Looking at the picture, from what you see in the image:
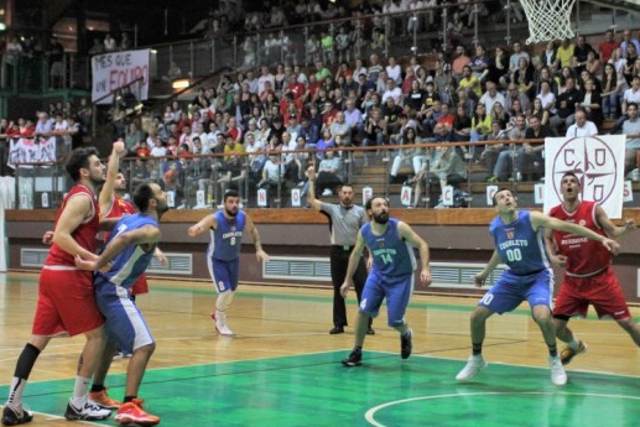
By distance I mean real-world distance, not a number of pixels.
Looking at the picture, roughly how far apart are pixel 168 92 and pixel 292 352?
2502 centimetres

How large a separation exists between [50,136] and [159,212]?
23.5 m

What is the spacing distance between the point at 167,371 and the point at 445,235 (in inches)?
432

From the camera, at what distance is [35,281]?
2768 centimetres

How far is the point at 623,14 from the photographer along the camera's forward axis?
2583cm

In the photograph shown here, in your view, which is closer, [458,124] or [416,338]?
[416,338]

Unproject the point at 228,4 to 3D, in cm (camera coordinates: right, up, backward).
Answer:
(-334, 762, -4070)

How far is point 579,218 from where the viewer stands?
1157 centimetres

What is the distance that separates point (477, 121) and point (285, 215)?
4.75m

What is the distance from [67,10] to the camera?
1732 inches

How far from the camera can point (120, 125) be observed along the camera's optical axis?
1390 inches

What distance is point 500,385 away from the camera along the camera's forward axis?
36.8 ft

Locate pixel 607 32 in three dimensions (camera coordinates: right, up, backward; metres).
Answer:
(6.66, 4.19, -25.70)

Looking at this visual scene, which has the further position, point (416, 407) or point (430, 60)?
point (430, 60)

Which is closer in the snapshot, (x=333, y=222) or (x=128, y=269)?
(x=128, y=269)

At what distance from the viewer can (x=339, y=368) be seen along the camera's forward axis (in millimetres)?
12625

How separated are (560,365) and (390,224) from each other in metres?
2.75

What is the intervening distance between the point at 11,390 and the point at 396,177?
48.0ft

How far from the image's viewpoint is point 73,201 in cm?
900

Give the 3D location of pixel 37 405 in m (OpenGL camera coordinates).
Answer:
(-2.54, -1.73, -10.11)

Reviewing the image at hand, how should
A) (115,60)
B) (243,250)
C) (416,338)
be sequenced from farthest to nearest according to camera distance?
(115,60)
(243,250)
(416,338)

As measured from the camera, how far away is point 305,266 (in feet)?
82.7

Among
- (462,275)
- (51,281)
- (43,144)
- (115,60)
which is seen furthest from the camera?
(115,60)
